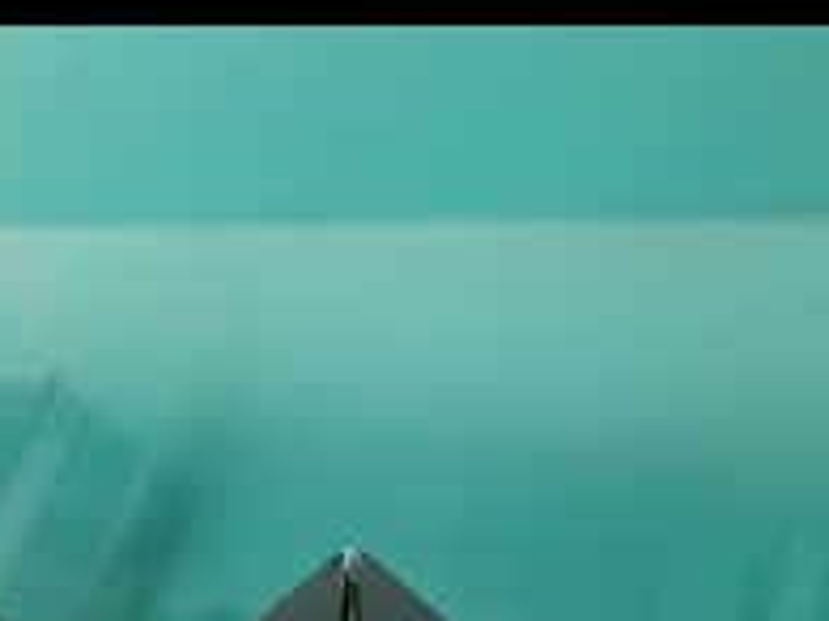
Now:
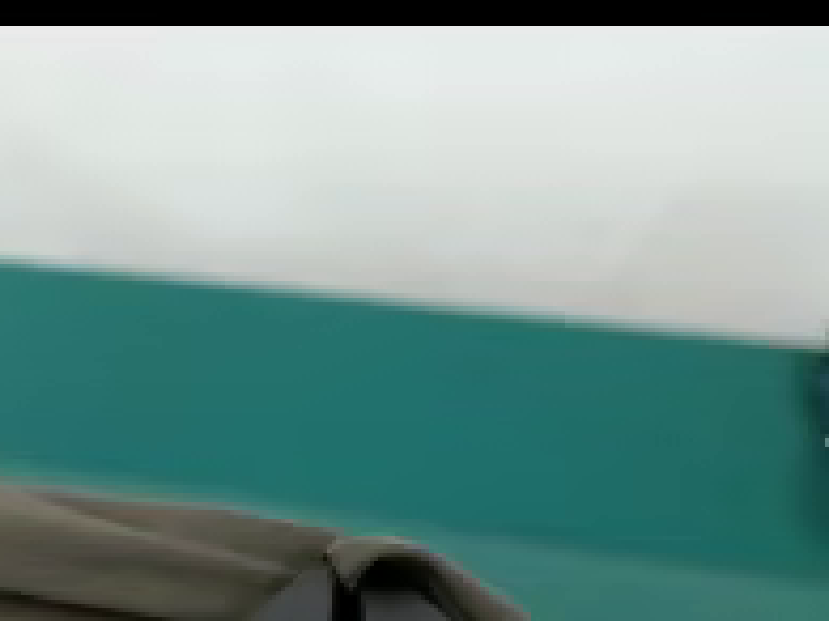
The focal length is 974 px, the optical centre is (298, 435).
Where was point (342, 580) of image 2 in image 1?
on the gripper
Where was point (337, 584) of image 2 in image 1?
on the gripper
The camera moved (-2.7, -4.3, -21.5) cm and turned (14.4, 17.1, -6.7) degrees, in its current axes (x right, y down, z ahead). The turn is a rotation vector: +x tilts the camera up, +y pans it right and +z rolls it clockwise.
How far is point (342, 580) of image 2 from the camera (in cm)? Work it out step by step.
Same point in image 1: it moves with the camera, so can't triangulate
Depth by eye ≈ 15.1 cm
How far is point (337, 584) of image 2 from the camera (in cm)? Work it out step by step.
Same point in image 1: it moves with the camera, so can't triangulate
Depth by eye ≈ 14.9 cm
